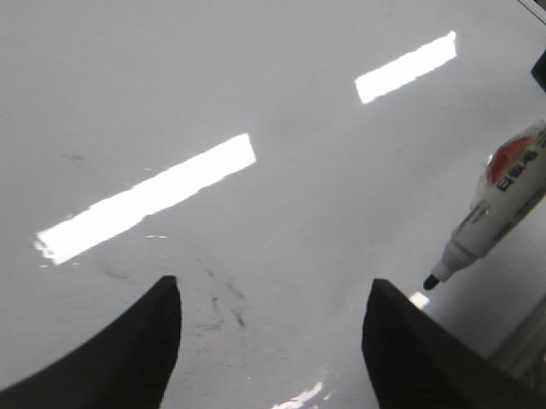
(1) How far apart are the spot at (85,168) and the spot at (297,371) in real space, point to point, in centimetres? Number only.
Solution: 15.7
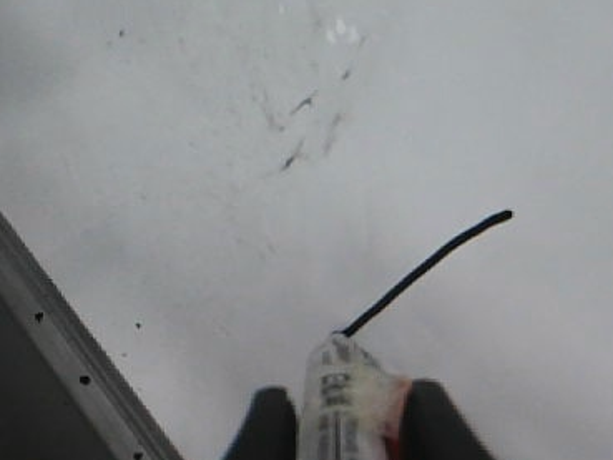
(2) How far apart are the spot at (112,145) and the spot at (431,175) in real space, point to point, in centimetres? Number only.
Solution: 11.4
